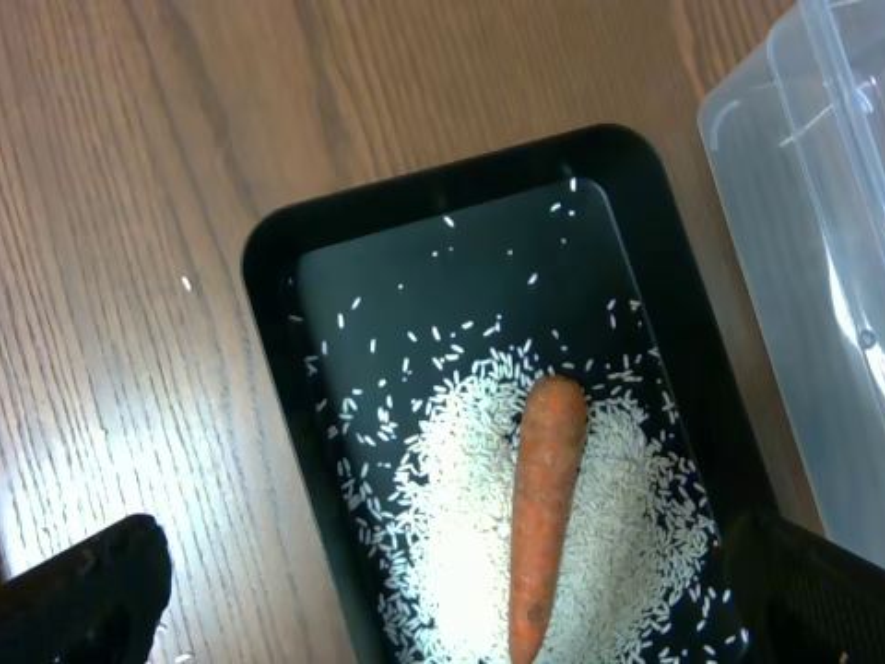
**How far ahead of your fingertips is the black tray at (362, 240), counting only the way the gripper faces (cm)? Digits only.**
20.0

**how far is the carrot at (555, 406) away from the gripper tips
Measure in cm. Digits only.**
17.2

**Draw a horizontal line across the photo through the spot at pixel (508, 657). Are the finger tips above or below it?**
above

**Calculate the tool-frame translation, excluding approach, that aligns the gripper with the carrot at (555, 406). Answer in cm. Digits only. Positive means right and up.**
4.9, -7.1

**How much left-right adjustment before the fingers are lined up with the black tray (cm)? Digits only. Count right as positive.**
-3.7

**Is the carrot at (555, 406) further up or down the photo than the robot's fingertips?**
up

